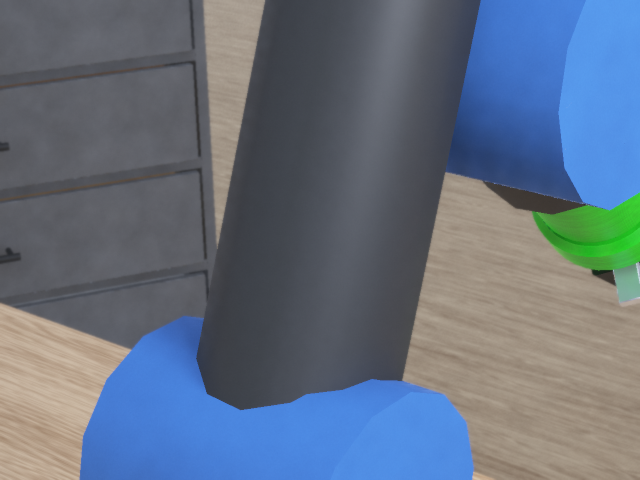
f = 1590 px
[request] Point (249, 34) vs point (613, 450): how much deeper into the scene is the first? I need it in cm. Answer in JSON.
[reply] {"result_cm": 240.7}
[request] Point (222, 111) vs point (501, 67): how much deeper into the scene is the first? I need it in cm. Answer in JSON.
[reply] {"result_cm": 353.8}
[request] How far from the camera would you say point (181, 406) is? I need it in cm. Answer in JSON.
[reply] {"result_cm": 58.2}
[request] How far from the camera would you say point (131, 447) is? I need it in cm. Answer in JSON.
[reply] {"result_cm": 58.8}
